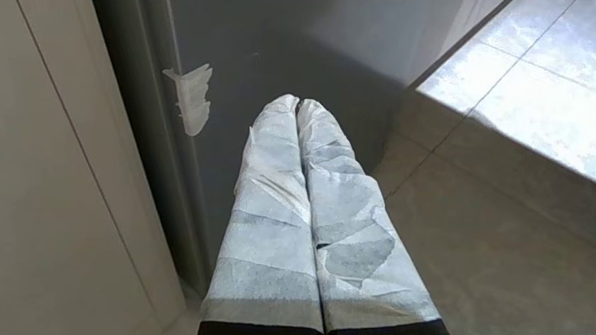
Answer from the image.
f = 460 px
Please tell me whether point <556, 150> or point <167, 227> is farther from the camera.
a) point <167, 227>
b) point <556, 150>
b
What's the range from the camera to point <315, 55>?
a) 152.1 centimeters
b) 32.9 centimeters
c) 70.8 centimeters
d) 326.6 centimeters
c
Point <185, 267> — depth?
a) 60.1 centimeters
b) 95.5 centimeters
b
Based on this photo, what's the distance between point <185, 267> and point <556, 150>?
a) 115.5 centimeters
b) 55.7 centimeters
a
